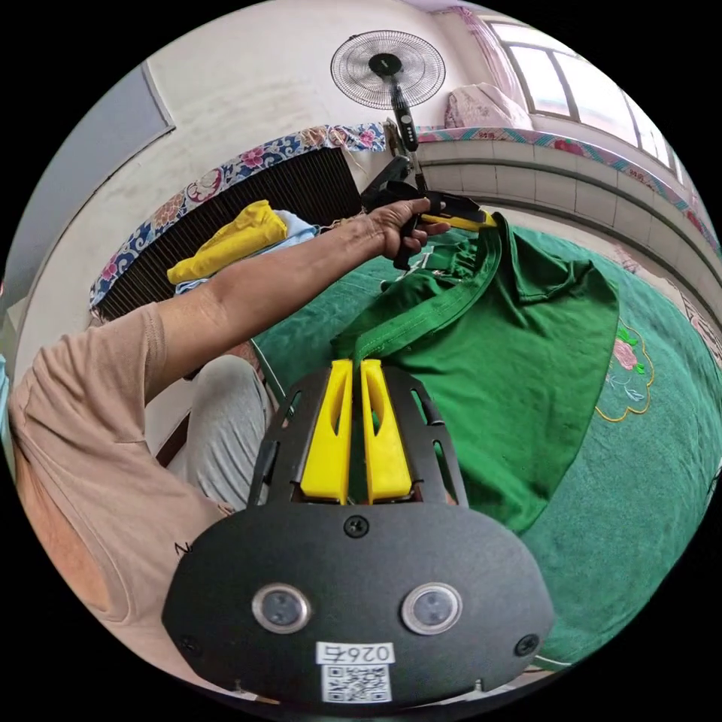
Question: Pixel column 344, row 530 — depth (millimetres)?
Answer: 44

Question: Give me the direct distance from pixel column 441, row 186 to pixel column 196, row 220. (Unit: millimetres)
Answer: 1762

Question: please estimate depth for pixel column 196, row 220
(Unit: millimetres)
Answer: 702

